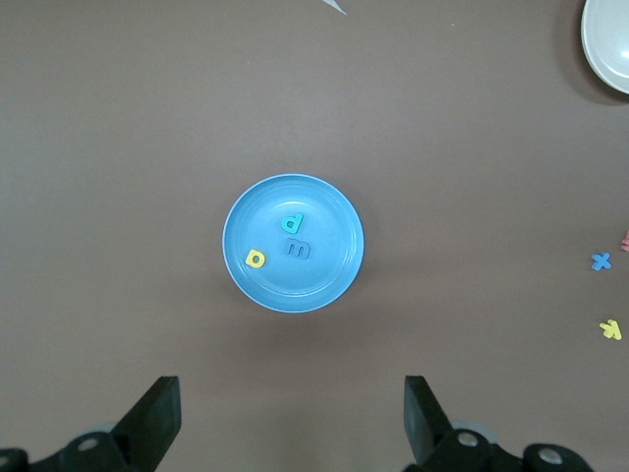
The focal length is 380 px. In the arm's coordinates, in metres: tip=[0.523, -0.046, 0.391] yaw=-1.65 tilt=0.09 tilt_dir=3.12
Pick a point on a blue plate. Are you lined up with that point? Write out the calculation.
Blue plate: at (293, 243)
Where the gripper would land: (309, 235)
Error right in the image ≈ -0.023 m
Error up in the image ≈ -0.011 m
Image right, in the arm's axes = (cos(yaw), sin(yaw)) = (cos(-1.65), sin(-1.65)) = (-0.079, -0.997)
Image up, in the arm's axes = (-sin(yaw), cos(yaw)) = (0.997, -0.079)
Move = error right · image right + error up · image up = -0.023 · (-0.079, -0.997) + (-0.011) · (0.997, -0.079) = (-0.009, 0.024) m
New position = tip + move = (0.523, -0.046) + (-0.009, 0.024) = (0.514, -0.022) m
Distance to move = √((-0.009)² + 0.024²) = 0.026 m
Lined up (within 0.02 m)? 0.026 ≥ 0.02, so no
